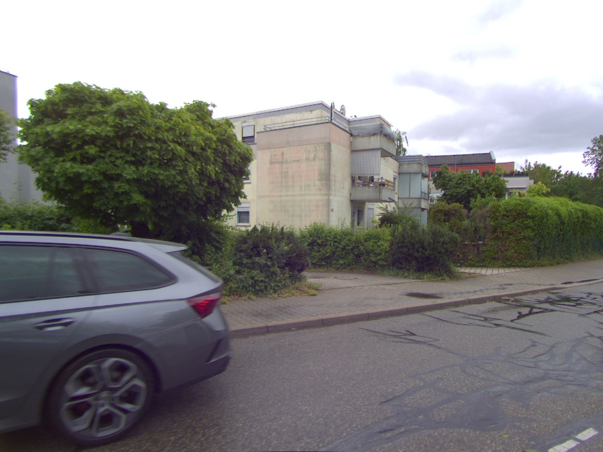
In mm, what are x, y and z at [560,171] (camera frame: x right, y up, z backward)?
(38291, 7779, -54775)

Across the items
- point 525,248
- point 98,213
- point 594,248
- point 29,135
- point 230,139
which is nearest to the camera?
point 29,135

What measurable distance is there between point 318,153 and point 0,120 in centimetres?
1296

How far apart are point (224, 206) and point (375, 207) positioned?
62.9 ft

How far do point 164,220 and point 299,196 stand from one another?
42.1 feet

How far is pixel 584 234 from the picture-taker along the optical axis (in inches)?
868

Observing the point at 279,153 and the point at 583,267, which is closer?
the point at 583,267

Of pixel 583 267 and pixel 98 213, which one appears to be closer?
pixel 98 213

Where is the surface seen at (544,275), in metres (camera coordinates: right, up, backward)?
(8.58, -1.66, -13.07)

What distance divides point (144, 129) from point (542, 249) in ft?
58.8

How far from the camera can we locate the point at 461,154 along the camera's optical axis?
49962 millimetres

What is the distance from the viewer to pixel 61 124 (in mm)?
6373

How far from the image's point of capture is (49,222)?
25.6ft

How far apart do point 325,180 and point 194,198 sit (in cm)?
1231

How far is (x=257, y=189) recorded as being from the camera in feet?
70.2

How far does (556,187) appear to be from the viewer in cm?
4920

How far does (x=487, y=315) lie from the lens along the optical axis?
16.0 m

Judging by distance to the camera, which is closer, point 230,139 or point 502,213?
point 230,139

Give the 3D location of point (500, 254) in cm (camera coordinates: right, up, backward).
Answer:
(852, -117, -1587)

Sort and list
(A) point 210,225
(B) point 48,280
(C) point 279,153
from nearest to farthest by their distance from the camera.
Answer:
1. (B) point 48,280
2. (A) point 210,225
3. (C) point 279,153

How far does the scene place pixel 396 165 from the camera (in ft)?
102

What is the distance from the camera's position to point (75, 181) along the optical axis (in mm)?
6403

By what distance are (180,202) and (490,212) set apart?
13.7 metres
